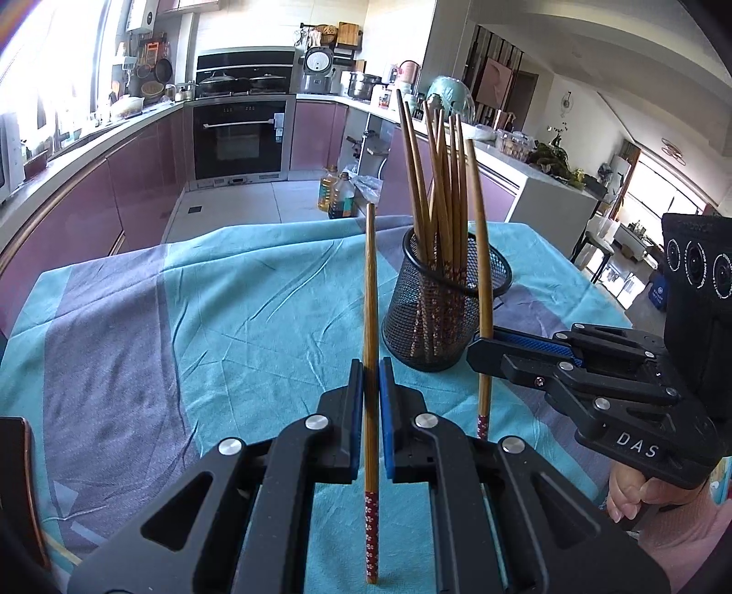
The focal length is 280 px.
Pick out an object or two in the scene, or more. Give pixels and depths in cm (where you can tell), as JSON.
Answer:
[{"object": "floor", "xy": [293, 201], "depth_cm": 198.8}, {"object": "oven", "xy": [243, 137], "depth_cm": 182.5}, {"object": "wooden chopstick", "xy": [371, 283], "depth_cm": 15.1}, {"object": "black mesh cup", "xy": [412, 320]}]

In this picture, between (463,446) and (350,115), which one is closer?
(463,446)

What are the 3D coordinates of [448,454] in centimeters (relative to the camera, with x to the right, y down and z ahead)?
(2.1, 4.2, 6.4)

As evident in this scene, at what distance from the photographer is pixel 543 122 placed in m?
3.17

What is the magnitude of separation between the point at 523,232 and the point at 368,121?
1.43 metres

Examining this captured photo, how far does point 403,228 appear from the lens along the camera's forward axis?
40.1cm

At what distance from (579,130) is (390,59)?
3928 millimetres

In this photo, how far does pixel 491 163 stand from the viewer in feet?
2.47

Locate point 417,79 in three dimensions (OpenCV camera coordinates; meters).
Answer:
(0.309, -1.388, 1.392)

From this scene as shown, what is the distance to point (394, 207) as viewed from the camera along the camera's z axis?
4.599ft

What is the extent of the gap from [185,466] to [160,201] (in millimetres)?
1719

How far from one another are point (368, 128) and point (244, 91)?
3.774ft

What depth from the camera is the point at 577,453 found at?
0.18 meters

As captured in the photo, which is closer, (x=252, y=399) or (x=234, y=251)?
(x=252, y=399)

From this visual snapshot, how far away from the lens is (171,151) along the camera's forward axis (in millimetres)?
1416

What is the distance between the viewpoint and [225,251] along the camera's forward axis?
0.931 ft

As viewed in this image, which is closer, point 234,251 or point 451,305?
point 451,305

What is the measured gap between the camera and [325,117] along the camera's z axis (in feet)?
6.42
